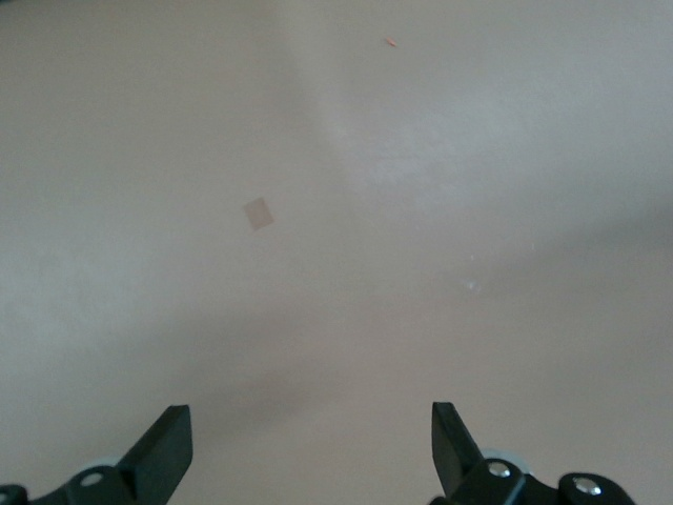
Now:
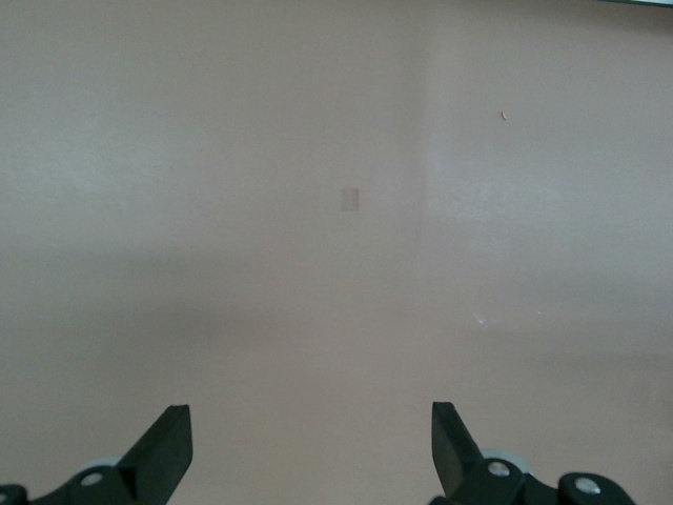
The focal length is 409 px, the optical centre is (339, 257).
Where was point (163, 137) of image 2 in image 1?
[15, 235]
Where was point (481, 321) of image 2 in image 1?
[471, 285]
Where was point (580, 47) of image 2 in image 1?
out of view
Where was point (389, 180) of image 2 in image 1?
[293, 171]
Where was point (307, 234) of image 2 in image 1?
[227, 273]
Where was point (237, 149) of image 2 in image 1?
[105, 213]
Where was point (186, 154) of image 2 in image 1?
[50, 242]
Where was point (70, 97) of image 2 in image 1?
out of view
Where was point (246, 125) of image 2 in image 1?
[103, 181]
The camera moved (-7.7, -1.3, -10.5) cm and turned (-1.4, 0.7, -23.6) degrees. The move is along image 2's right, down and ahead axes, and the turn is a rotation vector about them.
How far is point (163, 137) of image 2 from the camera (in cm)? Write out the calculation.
Same point in image 1: (15, 235)
Lens distortion: small
Without the rotation = (15, 235) rotated by (1.4, -0.7, 23.6) degrees = (44, 94)
Disparity in x = 44 - 163 = -119 px
Pixels from centre = 44 - 339 = -295 px
Depth = (focal length * move right - pixels from centre * move ahead) / disparity = (409 * (-7.7) - (-295) * (-10.5)) / (-119) = (-3149.3 - 3097.5) / (-119) = -6246.8 / (-119) = 52.5 cm
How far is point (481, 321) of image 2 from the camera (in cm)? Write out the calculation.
Same point in image 1: (471, 285)
Lens distortion: small
Without the rotation = (471, 285) rotated by (1.4, -0.7, 23.6) degrees = (445, 324)
Disparity in x = 445 - 481 = -36 px
Pixels from centre = 445 - 339 = 106 px
Depth = (focal length * move right - pixels from centre * move ahead) / disparity = (409 * (-7.7) - 106 * (-10.5)) / (-36) = (-3149.3 - (-1113)) / (-36) = -2036.3 / (-36) = 56.6 cm
